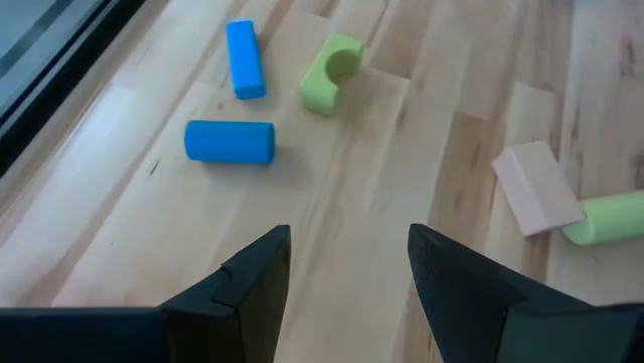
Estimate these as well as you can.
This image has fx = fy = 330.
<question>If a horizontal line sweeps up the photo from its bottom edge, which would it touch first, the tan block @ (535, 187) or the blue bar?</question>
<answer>the tan block</answer>
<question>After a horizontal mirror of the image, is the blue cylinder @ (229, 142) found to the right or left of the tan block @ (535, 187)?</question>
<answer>right</answer>
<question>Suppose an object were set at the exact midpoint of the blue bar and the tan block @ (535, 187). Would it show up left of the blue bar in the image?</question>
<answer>no</answer>
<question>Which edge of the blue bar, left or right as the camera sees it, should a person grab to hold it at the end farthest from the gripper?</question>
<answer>left</answer>
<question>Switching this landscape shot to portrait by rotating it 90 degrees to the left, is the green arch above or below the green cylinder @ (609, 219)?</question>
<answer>below</answer>
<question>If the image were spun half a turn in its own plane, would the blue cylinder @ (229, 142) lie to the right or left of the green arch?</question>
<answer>right</answer>
